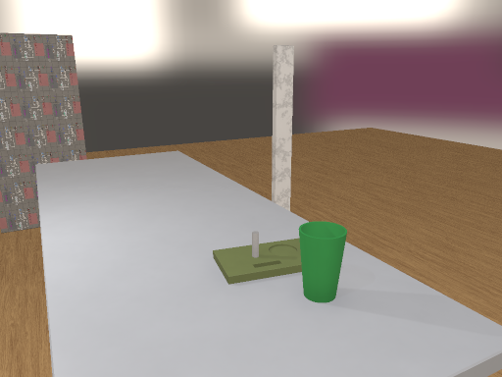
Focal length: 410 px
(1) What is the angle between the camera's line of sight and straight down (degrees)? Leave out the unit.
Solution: 74
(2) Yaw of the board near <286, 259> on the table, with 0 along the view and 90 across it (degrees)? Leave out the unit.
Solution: 71
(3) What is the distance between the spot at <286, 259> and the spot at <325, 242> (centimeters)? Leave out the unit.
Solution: 15.5
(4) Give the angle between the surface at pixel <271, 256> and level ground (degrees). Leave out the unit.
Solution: 5
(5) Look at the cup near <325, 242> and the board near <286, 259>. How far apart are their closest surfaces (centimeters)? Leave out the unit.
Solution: 4.8
